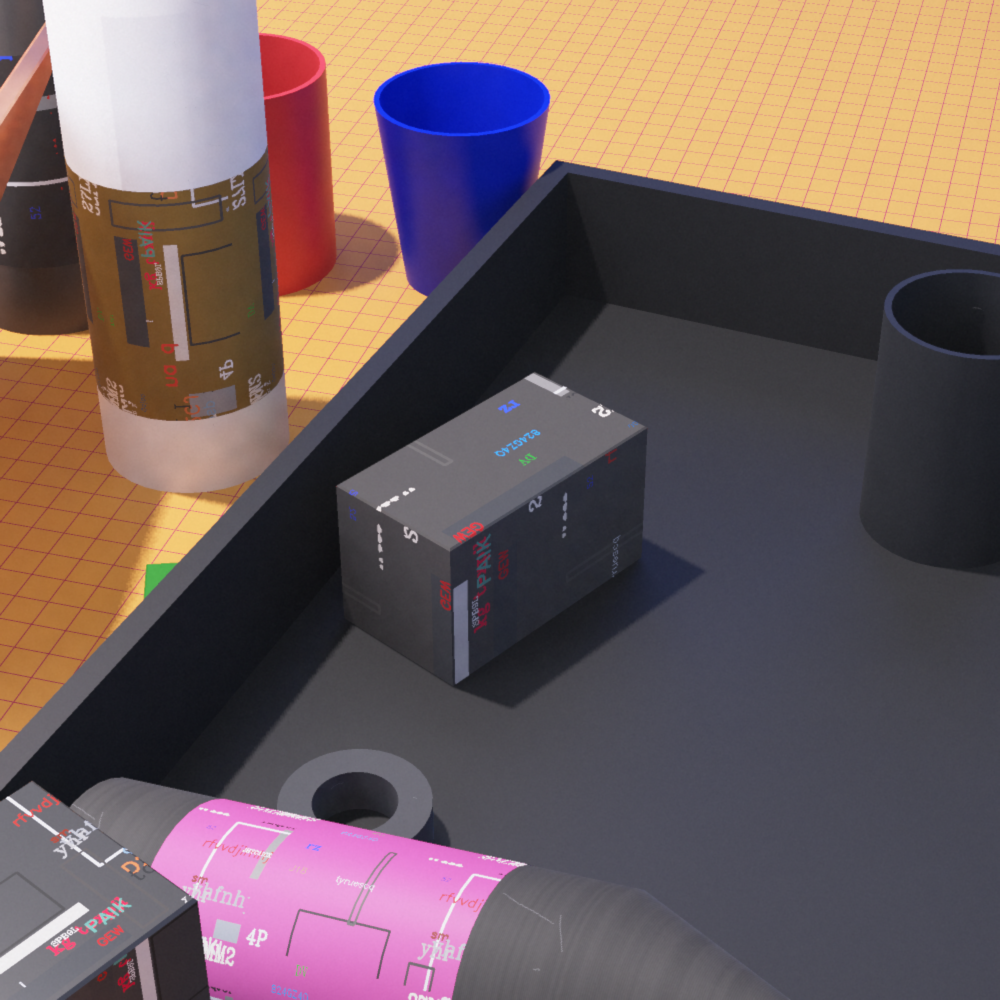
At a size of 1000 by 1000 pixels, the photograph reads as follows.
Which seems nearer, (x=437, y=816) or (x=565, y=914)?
(x=565, y=914)

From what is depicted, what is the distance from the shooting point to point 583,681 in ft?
2.726

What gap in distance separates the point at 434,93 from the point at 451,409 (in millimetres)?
212

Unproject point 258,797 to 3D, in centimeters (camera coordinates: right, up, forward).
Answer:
(-9.2, -11.4, 77.6)

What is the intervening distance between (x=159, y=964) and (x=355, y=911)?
0.148 m

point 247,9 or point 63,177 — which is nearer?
point 247,9

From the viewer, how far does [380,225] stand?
45.68 inches

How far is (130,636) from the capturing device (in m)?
0.742

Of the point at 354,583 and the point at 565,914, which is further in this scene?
the point at 354,583

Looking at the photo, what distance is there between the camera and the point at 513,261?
3.297 feet

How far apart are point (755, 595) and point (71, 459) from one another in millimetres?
333

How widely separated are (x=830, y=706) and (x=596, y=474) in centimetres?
13.4

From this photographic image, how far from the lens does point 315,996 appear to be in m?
0.598

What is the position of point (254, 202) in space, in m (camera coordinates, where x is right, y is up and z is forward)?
(-0.107, 0.129, 0.885)

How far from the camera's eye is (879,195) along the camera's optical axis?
46.79 inches

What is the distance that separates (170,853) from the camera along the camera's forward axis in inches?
24.87

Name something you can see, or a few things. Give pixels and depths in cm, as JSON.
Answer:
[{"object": "mug", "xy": [937, 422], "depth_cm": 85.2}, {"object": "box", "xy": [491, 525], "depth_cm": 80.2}]

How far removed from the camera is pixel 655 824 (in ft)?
2.506
